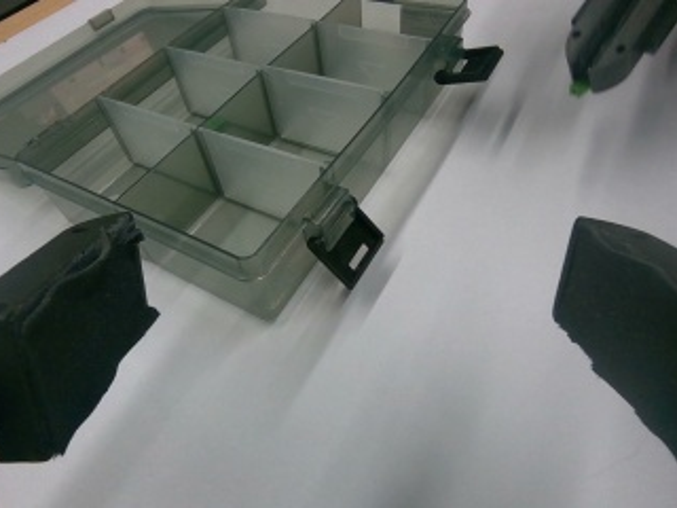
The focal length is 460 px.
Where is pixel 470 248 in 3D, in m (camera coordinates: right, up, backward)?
(0.054, 0.002, -0.192)

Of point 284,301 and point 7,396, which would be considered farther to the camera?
point 284,301

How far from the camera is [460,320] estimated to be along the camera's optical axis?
0.565 feet

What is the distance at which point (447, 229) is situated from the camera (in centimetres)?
20.0

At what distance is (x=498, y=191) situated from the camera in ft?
0.695

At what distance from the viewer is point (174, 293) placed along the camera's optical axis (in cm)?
19.0

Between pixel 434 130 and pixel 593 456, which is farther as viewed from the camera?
pixel 434 130

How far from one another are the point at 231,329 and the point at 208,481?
5.5 centimetres

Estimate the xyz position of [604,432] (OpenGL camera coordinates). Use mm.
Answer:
(82, -55, -145)

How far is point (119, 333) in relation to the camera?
0.275ft

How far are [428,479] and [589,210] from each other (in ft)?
0.436

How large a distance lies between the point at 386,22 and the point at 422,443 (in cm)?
22.9

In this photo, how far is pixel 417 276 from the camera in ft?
0.610

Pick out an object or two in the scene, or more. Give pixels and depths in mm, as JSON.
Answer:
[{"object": "box", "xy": [218, 149], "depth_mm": 191}]

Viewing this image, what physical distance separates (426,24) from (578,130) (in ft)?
0.329

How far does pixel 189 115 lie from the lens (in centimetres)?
26.6

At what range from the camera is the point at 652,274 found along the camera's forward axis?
7.0 centimetres
